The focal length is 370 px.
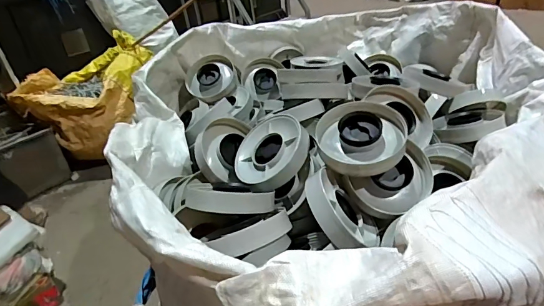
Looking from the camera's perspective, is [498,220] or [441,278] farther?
[498,220]

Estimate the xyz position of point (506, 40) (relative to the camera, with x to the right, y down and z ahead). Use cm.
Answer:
(65.4, -31.2, 104.2)

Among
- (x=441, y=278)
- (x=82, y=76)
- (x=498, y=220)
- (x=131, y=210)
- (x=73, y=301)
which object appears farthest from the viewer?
(x=82, y=76)

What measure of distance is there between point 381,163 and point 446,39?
0.826 m

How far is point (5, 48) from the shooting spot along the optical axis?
7.284 feet

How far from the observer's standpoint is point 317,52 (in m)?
1.525

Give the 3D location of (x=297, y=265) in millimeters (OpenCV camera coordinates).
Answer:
(29, 126, 422)

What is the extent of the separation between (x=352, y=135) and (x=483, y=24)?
2.717ft

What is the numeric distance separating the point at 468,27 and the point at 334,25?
48.1 centimetres

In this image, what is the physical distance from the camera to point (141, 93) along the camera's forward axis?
98.1cm

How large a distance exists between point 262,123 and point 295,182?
157 mm

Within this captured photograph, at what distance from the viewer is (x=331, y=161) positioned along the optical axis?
66.1 centimetres

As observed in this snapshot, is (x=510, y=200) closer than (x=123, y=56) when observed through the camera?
Yes

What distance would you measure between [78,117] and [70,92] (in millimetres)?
287

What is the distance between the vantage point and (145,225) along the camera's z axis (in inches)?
18.83

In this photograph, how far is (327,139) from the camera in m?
0.691

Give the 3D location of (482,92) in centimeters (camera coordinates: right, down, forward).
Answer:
(53.1, -15.2, 94.5)

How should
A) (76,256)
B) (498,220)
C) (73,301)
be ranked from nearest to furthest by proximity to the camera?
1. (498,220)
2. (73,301)
3. (76,256)

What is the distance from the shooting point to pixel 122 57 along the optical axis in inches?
73.32

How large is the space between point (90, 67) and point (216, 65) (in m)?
1.265

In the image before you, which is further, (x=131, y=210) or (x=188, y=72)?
(x=188, y=72)

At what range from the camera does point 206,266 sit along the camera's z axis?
441mm

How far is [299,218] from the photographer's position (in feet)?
2.296
